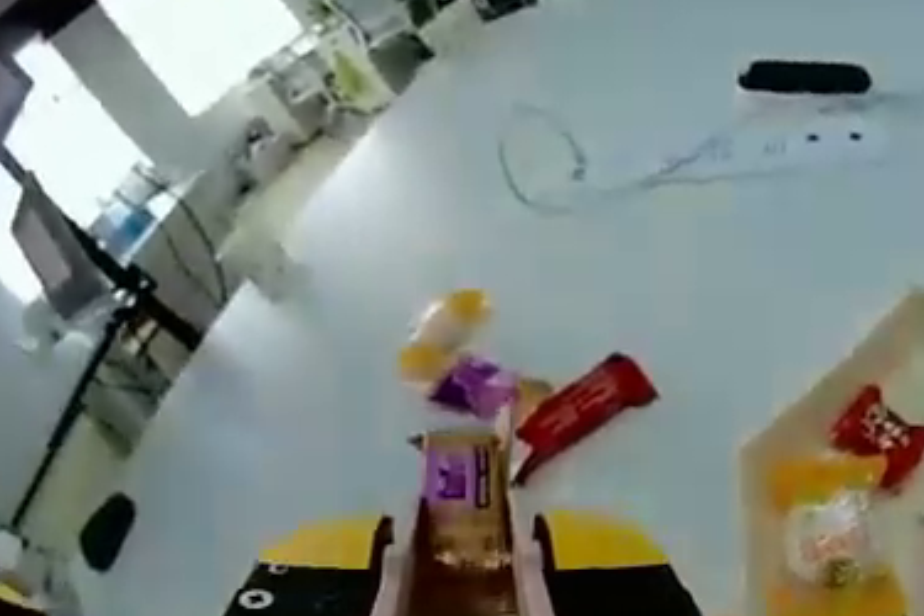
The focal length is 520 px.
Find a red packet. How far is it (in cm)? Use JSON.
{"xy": [612, 388], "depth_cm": 26.0}
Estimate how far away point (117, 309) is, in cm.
64.5
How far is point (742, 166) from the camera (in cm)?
33.2
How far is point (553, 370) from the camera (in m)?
0.308
